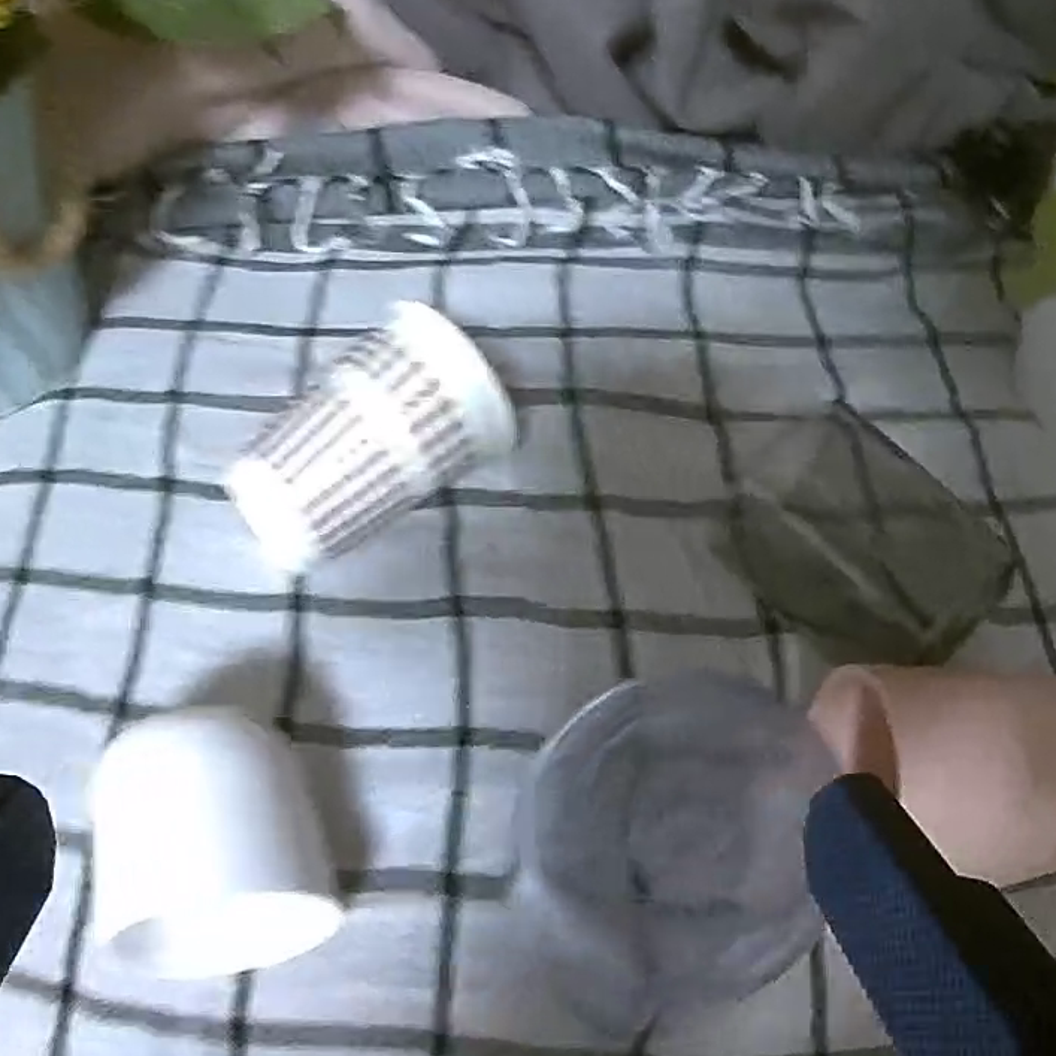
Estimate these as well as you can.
Vertical direction of the patterned paper cup seen at [374, 435] from the pink cup seen at [1001, 771] in the frame: up
Since the pink cup seen at [1001, 771] won't move, the patterned paper cup seen at [374, 435] must go to the right in the image to meet it.
To place the white cup seen at [200, 844] at the pink cup seen at [1001, 771], the robot would have to move it horizontally to the right in the image.
the depth move for the pink cup seen at [1001, 771] to reach the patterned paper cup seen at [374, 435], relative to the camera, is farther
For the patterned paper cup seen at [374, 435] versus the white cup seen at [200, 844] in the camera frame, the vertical direction is up.
